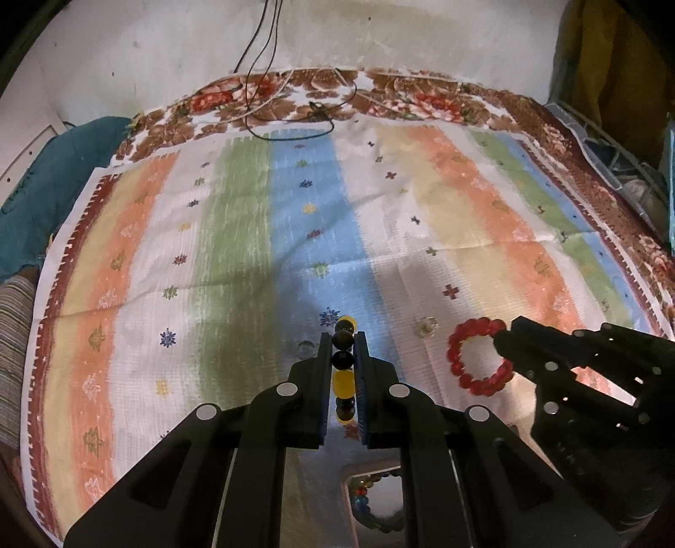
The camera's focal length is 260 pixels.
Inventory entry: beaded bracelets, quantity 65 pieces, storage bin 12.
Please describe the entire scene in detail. A cloth with pastel stripes and small scattered star-like and leaf-like motifs is spread over a brown and red floral fabric, with a pale wall behind it. Black gripper jaws extend from the bottom of the view, with a yellow and black beaded item at their tips and a ring of red beads to the right. Dark cords hang down near the wall, and a teal fabric item lies at the left.
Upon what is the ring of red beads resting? The ring of red beads is resting on the striped cloth.
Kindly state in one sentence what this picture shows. The picture shows a black robotic gripper positioned over a striped, patterned cloth on which beaded items are placed.
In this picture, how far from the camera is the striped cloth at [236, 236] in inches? 12.8 in from the camera.
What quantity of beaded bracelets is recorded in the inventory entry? 65 pieces
